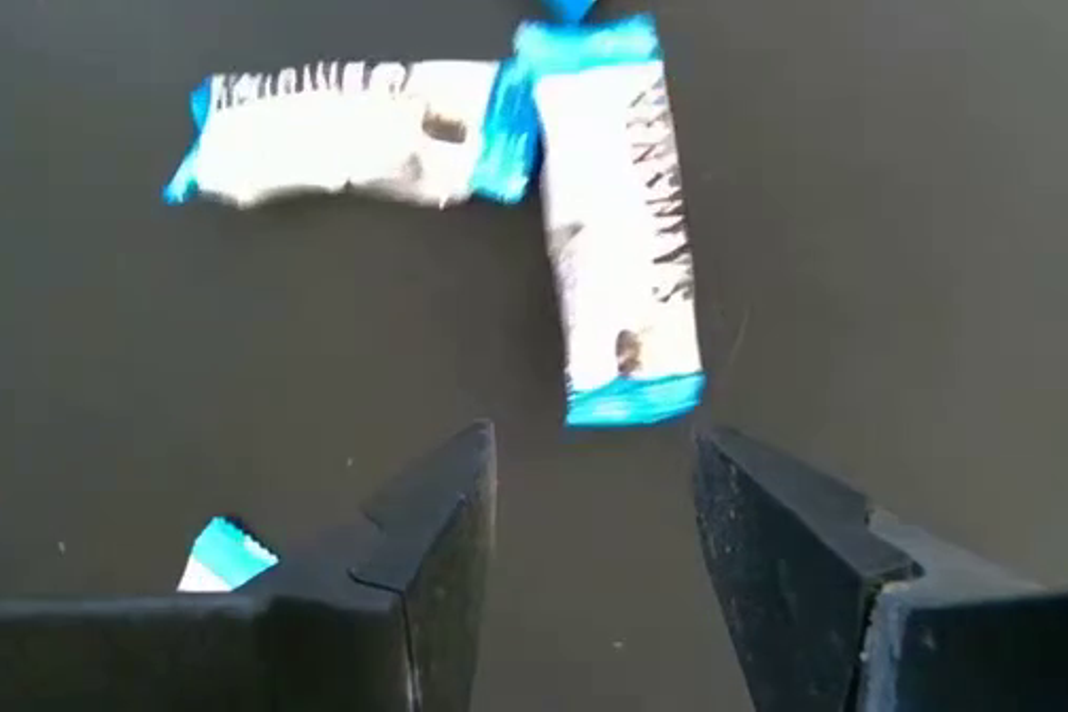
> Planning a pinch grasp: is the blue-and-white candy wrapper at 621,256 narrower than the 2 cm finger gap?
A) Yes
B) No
B
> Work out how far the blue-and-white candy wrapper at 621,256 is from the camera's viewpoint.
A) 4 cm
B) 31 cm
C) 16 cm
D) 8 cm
C
